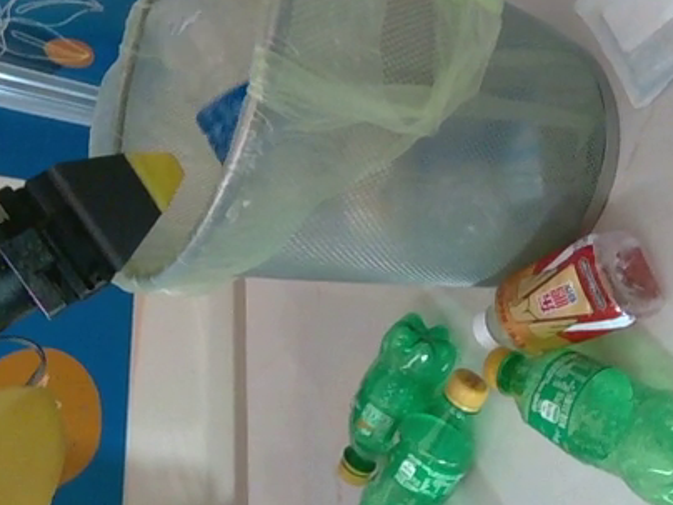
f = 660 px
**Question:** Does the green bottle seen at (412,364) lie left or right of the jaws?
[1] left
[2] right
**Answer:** [2] right

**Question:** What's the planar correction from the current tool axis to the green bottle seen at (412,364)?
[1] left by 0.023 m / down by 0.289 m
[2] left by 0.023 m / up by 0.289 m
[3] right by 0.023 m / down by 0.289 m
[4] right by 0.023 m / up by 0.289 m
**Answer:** [3] right by 0.023 m / down by 0.289 m

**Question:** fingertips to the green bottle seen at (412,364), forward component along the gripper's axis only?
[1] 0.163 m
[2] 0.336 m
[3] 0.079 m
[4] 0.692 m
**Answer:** [2] 0.336 m

